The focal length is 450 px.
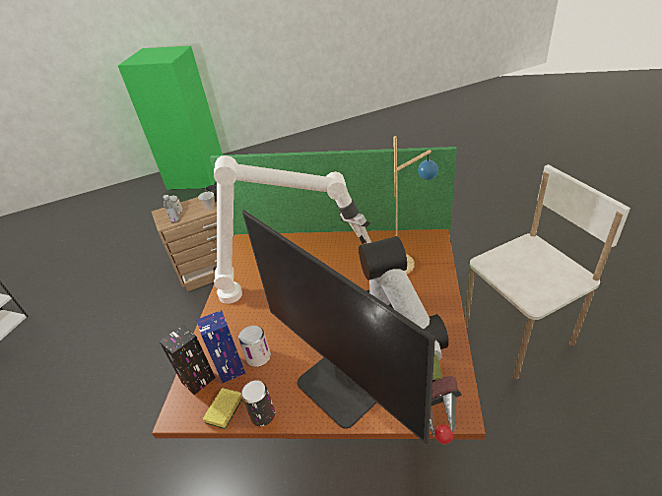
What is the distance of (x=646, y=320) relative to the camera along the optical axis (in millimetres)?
2272

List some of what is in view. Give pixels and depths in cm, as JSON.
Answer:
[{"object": "sponge", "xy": [223, 408], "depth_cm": 124.8}, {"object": "can", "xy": [254, 345], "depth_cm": 130.9}, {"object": "box", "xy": [187, 359], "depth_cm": 124.9}, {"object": "monitor", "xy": [346, 337], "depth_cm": 107.2}]

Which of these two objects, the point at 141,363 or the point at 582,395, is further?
the point at 141,363

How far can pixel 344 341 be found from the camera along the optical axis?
1092mm

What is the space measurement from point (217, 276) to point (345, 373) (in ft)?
1.929

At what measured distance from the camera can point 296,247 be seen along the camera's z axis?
3.404 ft

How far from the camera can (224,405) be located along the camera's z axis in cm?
125.5

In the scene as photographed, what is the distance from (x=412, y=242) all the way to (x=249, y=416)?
0.889 metres

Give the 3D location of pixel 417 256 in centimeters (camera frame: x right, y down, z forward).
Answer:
(32.6, 3.2, 168.0)

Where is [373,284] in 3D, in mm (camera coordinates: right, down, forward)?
(121, 104, 1258)

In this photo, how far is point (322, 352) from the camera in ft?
4.087

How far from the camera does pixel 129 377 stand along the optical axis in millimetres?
2391

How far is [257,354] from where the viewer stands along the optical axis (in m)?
1.335

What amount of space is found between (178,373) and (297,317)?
37.1 cm

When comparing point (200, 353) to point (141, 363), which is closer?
point (200, 353)

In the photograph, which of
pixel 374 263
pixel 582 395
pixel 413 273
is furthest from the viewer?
pixel 582 395

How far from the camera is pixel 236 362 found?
131.7 cm

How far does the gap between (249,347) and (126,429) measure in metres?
1.236
